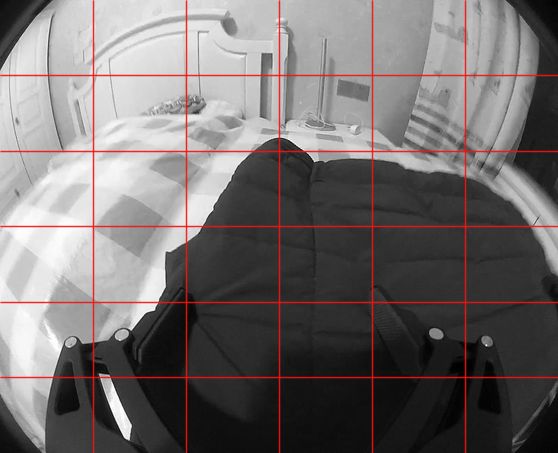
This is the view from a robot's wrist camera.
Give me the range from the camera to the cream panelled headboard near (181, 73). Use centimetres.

It's about 83.0 centimeters away.

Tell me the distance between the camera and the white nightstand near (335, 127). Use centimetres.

Estimated at 94.8 centimeters.

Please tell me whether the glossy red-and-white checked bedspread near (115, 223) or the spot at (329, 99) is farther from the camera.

Farther: the spot at (329, 99)

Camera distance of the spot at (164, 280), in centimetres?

The camera is 16.4 centimeters from the spot at (164, 280).

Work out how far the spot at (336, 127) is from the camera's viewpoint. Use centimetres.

It's about 96.8 centimeters away.

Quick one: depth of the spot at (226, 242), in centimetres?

Approximately 12.4 centimeters.

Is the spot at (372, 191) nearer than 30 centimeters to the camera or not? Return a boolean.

true

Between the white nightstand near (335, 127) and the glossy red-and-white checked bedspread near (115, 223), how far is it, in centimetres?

Around 102.4 centimeters, point to point.

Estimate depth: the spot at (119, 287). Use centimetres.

About 14.2 centimeters.

